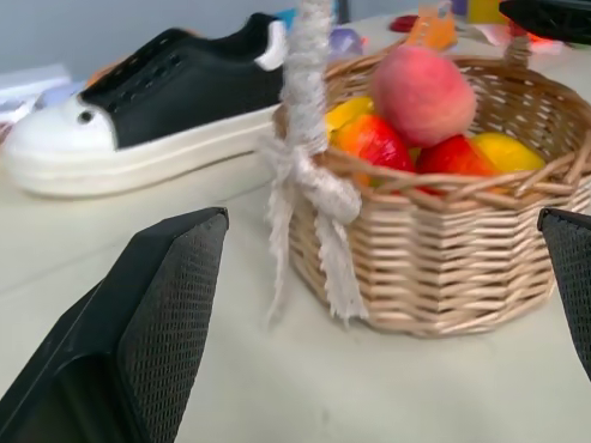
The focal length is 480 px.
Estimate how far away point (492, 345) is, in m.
0.249
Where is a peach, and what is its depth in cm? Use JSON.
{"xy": [422, 93], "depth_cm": 27.7}
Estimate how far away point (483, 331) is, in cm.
25.6
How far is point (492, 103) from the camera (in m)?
0.350
